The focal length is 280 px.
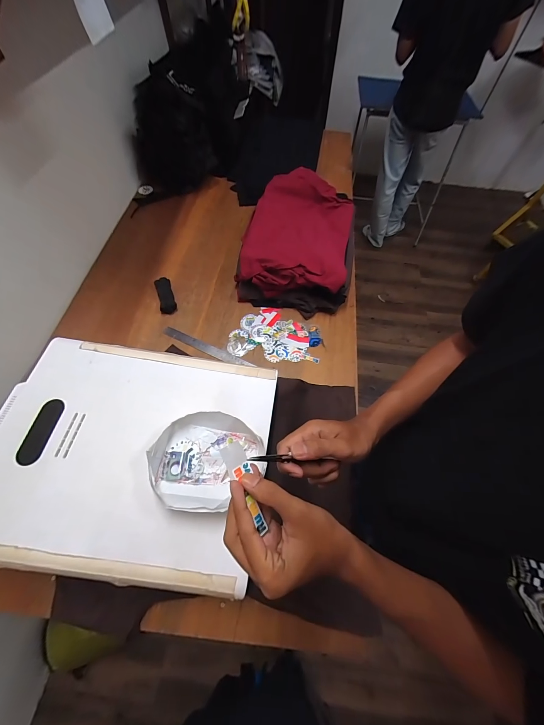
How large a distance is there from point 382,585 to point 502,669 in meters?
0.130

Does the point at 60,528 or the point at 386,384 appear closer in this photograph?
the point at 60,528

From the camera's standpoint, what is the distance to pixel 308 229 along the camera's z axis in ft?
3.358

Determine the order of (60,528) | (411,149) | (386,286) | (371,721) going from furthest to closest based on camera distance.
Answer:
(386,286) > (411,149) > (371,721) > (60,528)

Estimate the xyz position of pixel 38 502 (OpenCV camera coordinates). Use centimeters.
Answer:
(-39.0, 23.3, 48.9)

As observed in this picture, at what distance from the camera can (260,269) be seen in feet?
2.684

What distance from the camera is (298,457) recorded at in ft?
1.001

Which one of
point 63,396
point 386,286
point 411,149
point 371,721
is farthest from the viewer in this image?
point 386,286

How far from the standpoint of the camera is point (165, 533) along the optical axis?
0.474m

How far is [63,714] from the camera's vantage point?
1058mm

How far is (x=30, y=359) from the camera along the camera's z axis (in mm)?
1059

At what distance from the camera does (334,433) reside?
333mm

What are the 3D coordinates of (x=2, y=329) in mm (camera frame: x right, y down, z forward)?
(-904, -115, 972)

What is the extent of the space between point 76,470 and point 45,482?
1.91 inches

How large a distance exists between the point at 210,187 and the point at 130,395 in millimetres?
993

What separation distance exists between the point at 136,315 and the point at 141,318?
2.1 cm

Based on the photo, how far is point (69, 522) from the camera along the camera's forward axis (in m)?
0.478

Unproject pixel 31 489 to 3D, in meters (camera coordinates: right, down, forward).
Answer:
(-0.409, 0.215, 0.498)

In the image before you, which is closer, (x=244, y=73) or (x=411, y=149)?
(x=244, y=73)

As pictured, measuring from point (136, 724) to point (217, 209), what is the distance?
1.928 m

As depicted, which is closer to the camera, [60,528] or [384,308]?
[60,528]

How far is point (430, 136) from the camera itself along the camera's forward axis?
5.212ft

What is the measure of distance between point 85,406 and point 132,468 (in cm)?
16.1
